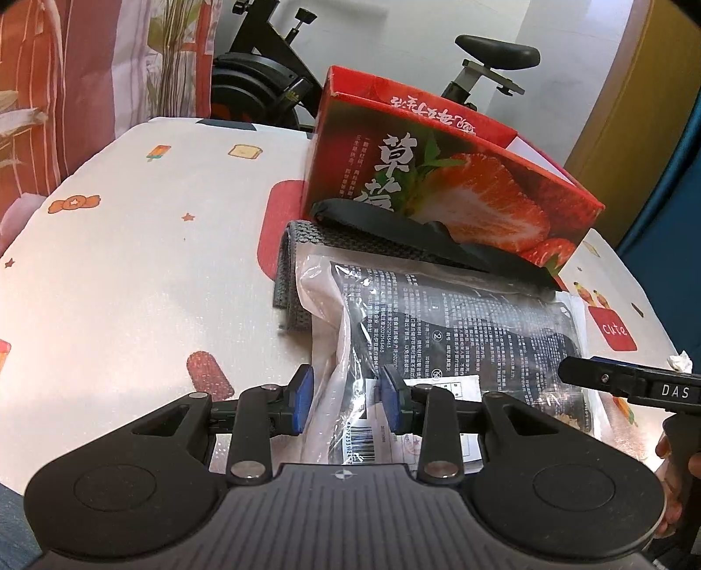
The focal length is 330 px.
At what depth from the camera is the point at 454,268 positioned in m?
0.222

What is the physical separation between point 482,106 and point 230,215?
3.804 ft

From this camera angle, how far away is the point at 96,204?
0.241m

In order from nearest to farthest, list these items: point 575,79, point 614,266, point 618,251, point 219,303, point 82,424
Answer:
point 82,424 → point 219,303 → point 614,266 → point 575,79 → point 618,251

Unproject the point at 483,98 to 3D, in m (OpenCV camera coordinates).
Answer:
(0.519, -0.742, 0.993)

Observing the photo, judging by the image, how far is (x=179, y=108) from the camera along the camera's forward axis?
501 millimetres

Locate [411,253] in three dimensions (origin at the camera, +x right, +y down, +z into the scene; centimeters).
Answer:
(4.2, -2.7, 20.8)

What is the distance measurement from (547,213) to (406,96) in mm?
251

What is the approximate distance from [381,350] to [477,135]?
0.418 m

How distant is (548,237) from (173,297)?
349 mm

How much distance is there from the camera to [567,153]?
626 mm

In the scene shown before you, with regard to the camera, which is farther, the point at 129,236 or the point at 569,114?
the point at 569,114

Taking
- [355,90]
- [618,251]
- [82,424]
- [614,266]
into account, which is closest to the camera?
[82,424]

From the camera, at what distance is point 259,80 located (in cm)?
69.9

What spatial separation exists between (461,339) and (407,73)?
110.7 cm

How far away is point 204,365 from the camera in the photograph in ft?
0.580

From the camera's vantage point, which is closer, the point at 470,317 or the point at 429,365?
the point at 429,365

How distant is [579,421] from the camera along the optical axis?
180 mm

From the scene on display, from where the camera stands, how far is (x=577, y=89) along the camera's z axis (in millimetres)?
563

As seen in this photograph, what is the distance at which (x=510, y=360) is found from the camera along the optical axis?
186mm

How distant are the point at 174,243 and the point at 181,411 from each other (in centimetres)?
19.4

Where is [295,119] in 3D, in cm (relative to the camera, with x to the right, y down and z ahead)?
(-14.0, -48.2, 79.7)
